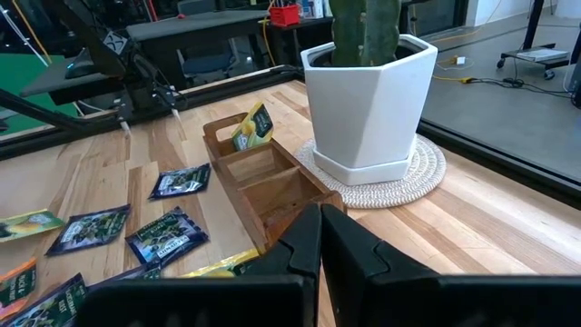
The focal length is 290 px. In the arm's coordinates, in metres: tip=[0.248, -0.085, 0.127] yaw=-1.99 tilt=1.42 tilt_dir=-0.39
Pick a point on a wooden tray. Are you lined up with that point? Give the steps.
Wooden tray: pixel (270, 185)
Spot straight below the gripper: below the image
Error right in the image ≈ -0.053 m
Error up in the image ≈ 0.169 m
Image right, in the arm's axes = (cos(yaw), sin(yaw)) = (cos(-1.99), sin(-1.99)) = (-0.407, -0.913)
Image up, in the arm's axes = (-sin(yaw), cos(yaw)) = (0.913, -0.407)
Move = error right × image right + error up × image up = -0.053 × (-0.407, -0.913) + 0.169 × (0.913, -0.407) = (0.176, -0.020) m
Target = tip + move = (0.248, -0.085) + (0.176, -0.020) = (0.424, -0.105) m
Length of the move = √(0.176² + (-0.020)²) = 0.177 m
Lined up (within 0.02 m)? 0.177 ≥ 0.02, so no
